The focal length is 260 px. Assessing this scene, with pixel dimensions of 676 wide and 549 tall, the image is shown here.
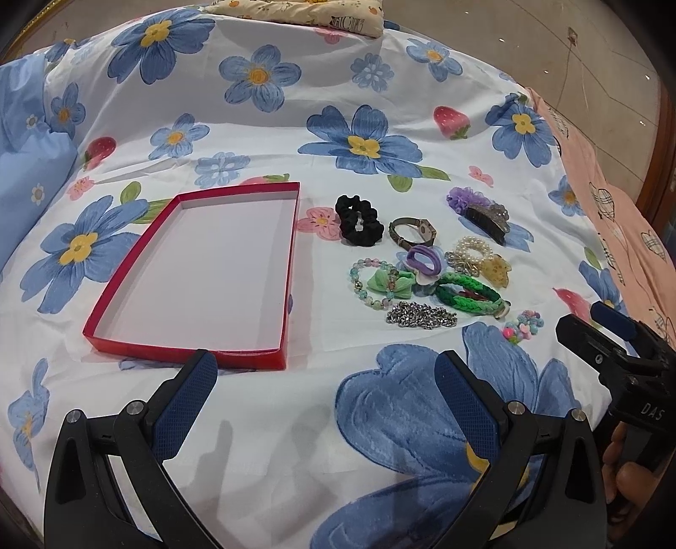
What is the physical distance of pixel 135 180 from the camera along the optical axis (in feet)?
1.319

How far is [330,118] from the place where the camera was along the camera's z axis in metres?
0.524

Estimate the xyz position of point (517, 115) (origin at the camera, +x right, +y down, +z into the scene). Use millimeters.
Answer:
(572, -484, 504)

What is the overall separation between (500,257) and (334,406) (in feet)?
0.930

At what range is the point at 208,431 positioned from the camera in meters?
0.130

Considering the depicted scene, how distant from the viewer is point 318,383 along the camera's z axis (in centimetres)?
16.2

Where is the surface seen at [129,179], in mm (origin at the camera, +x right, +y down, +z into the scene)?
(-411, -207, 403)

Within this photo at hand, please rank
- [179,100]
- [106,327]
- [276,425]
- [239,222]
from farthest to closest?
[179,100] → [239,222] → [106,327] → [276,425]

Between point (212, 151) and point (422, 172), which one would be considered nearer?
point (212, 151)

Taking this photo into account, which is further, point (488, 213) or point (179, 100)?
point (179, 100)

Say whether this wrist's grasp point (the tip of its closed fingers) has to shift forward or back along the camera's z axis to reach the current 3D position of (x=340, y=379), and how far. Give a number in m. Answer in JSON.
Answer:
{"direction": "forward", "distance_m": 0.034}

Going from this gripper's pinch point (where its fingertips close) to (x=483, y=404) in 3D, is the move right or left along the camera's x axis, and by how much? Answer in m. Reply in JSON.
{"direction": "right", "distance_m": 0.052}

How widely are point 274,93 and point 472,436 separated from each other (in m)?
0.625

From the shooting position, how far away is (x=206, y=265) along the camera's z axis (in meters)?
0.280

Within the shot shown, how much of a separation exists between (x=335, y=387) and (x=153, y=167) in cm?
53.6

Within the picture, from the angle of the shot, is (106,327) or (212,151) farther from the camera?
(212,151)

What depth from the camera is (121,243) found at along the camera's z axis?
0.292 meters

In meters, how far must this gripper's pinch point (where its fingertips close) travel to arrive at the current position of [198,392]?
0.067

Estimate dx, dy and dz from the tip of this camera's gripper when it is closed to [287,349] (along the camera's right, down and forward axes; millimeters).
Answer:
(-30, 23, 73)

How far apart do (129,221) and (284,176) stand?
274 millimetres

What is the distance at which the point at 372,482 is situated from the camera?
0.121 m

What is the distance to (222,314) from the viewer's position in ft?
0.760

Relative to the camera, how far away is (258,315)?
0.761ft

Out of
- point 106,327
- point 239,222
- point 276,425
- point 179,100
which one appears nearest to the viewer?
point 276,425

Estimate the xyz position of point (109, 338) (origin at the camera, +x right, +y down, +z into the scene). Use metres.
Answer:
(-0.222, 0.062, 0.194)

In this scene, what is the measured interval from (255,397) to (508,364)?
216mm
